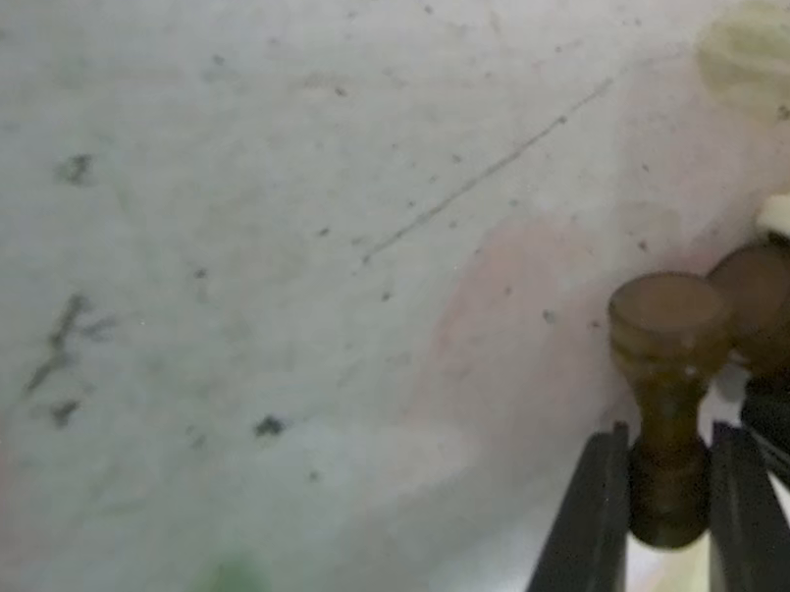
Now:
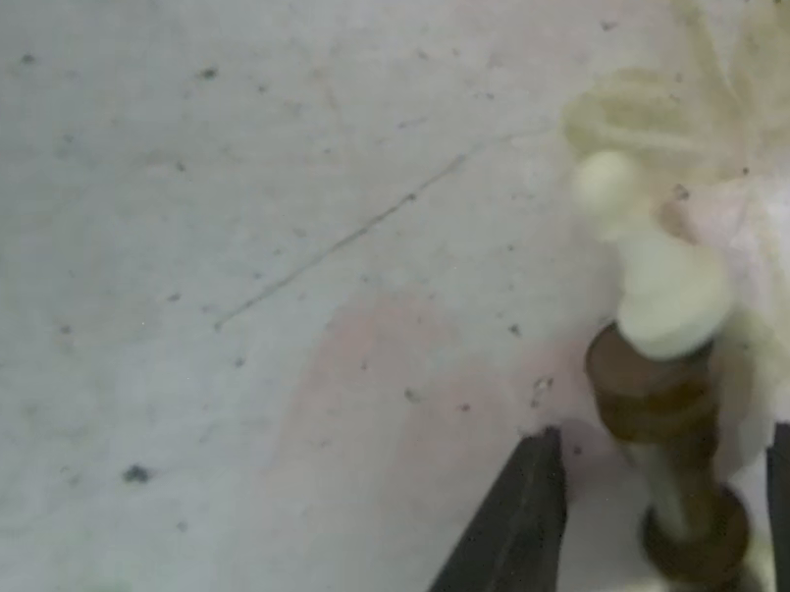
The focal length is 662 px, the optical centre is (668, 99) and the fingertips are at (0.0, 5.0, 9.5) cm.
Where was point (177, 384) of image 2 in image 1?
[319, 324]
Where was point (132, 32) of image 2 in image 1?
out of view
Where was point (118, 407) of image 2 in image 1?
[254, 355]
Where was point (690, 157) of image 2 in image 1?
out of view
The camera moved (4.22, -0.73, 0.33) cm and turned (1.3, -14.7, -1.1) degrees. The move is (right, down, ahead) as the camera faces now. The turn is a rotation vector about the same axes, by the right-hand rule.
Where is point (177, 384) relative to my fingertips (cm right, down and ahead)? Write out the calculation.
Same point in image 1: (319, 324)
Lens distortion: small
Without the rotation = (319, 324) rotated by (-1.3, 14.7, 1.1) degrees = (508, 314)
Shift in x = 508 − 177 = 331 px
Pixels from centre = 508 − 668 = -160 px
Depth = (focal length × move right − pixels from centre × move ahead) / shift = (662 × 4.22 − (-160) × 0.33) / 331 = (2793.64 − (-52.8)) / 331 = 2846.44 / 331 = 8.6 cm
Right of the camera ≈ -6.4 cm
Down from the camera ≈ 3.5 cm
Offset = (right, down, depth) − fingertips = (-6.4, 3.5, 8.6) − (0.0, 5.0, 9.5) = (-6.4, -1.5, -0.9) cm
Between the fingers? no
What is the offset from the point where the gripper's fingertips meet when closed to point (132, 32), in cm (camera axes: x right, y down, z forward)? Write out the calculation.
Same point in image 1: out of view, so can't triangulate
Estimated depth ≈ 7.7 cm
Right of the camera = (x − centre x) × depth / focal length = (132 − 668) × 7.7 / 662 = -6.2 cm
Down from the camera = (y − centre y) × depth / focal length = (32 − 99) × 7.7 / 662 = -0.8 cm
Offset = (right, down, depth) − fingertips = (-6.2, -0.8, 7.7) − (0.0, 5.0, 9.5) = (-6.2, -5.8, -1.8) cm
Between the fingers? no
